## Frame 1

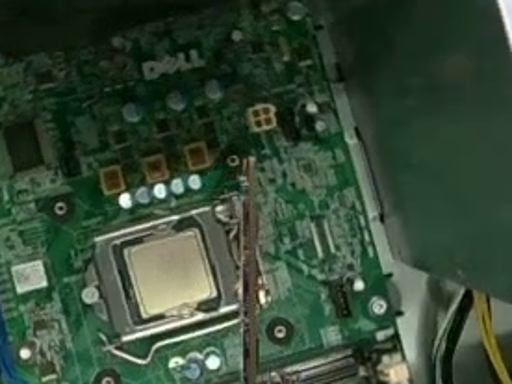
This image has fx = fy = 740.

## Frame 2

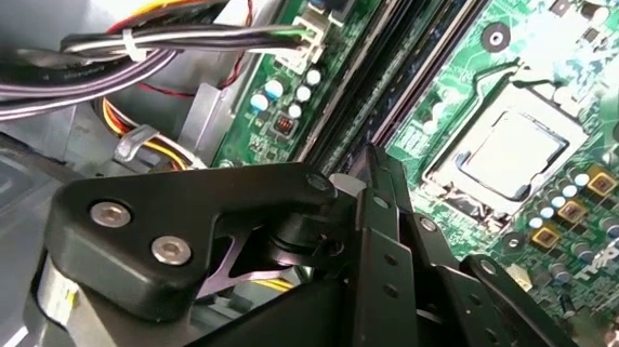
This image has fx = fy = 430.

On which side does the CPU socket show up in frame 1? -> Left
